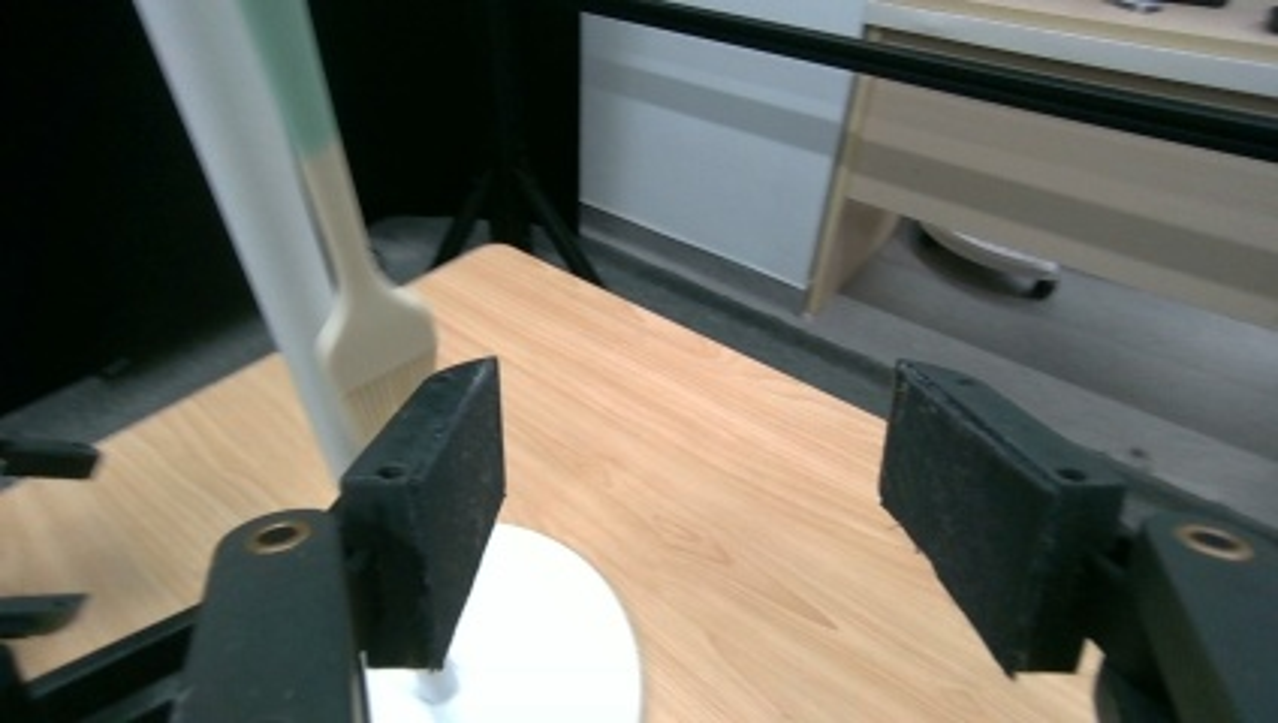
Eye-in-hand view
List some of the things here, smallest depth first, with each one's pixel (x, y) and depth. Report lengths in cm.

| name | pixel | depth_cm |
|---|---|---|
| white stand | [541, 634] | 36.5 |
| wooden desk | [730, 507] | 45.0 |
| wooden desk | [1195, 227] | 108.9 |
| black metal tripod | [507, 194] | 157.8 |

